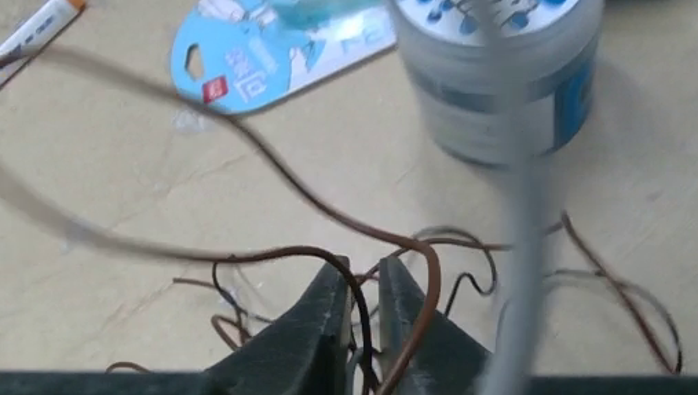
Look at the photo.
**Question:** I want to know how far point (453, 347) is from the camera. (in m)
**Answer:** Looks like 0.088 m.

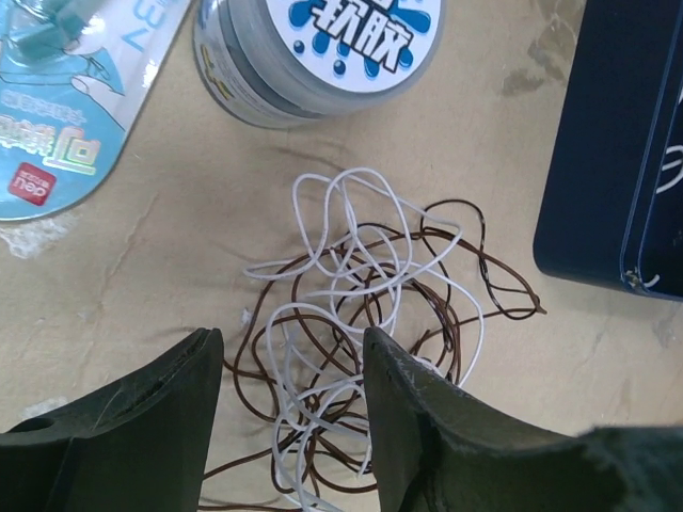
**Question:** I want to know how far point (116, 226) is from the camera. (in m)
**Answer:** Looks like 0.170 m.

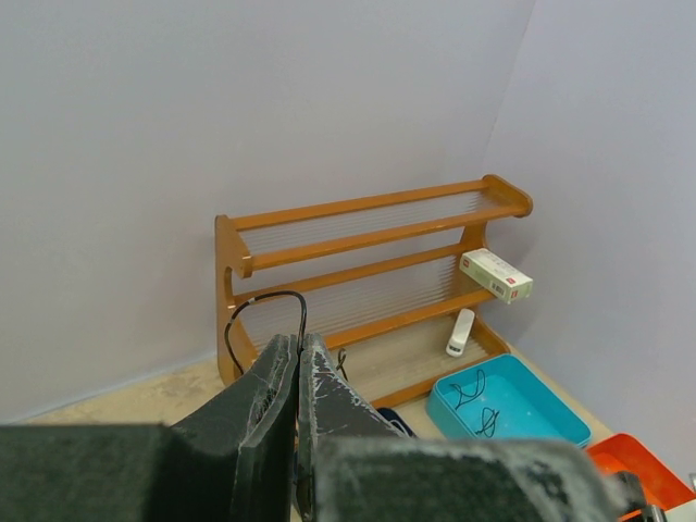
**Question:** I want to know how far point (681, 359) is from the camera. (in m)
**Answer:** Looks like 0.731 m.

